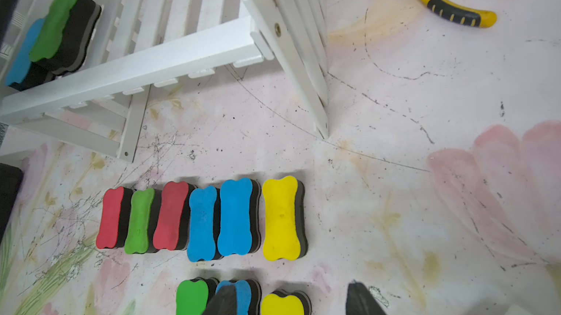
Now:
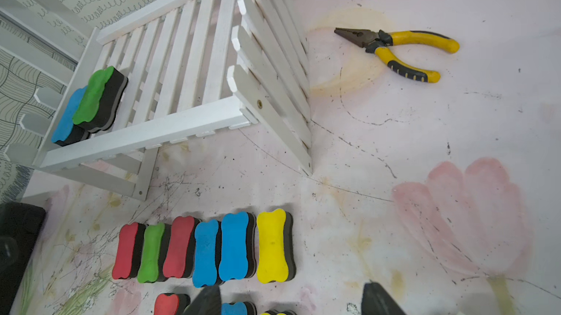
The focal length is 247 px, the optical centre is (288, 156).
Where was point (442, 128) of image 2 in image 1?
[495, 84]
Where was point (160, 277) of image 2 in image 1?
[150, 248]
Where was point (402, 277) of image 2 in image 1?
[438, 259]
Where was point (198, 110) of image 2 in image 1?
[192, 38]
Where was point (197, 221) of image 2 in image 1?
[192, 187]
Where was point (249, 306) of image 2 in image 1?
[253, 285]
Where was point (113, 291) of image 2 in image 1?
[99, 260]
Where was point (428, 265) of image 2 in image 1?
[471, 247]
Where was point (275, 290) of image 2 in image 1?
[283, 268]
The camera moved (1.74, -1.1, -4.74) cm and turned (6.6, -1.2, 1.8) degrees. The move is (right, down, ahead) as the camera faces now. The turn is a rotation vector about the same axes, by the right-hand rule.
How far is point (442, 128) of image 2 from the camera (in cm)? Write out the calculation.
Match in image 1: (495, 84)
Lens distortion: small
With the camera's turn undone = (495, 84) rotated by (-6.6, 1.2, -1.8) degrees = (496, 107)
Disparity in x = 496 − 442 = 54 px
Pixels from centre = 496 − 288 = 208 px
Depth = (focal length × move right − pixels from centre × move ahead) ÷ disparity = (247 × 1.74 − 208 × (-4.74)) ÷ 54 = (429.78 − (-985.92)) ÷ 54 = 1415.7 ÷ 54 = 26.2 cm
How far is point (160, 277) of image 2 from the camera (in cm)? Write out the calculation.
Match in image 1: (150, 248)
Lens distortion: small, but non-square pixels can throw off triangulation
Estimated depth ≈ 31.8 cm
